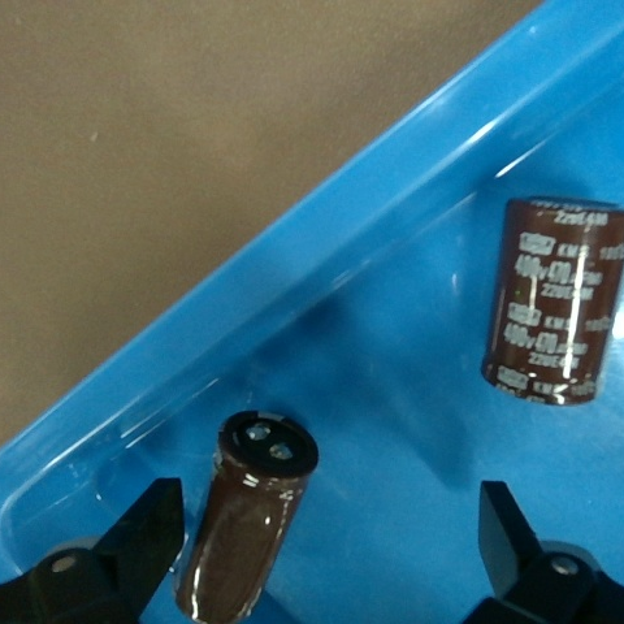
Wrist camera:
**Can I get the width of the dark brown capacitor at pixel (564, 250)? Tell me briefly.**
26mm or so.

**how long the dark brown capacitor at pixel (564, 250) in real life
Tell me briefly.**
It's 47mm long.

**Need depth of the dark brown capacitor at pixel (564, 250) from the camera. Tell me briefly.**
About 108mm.

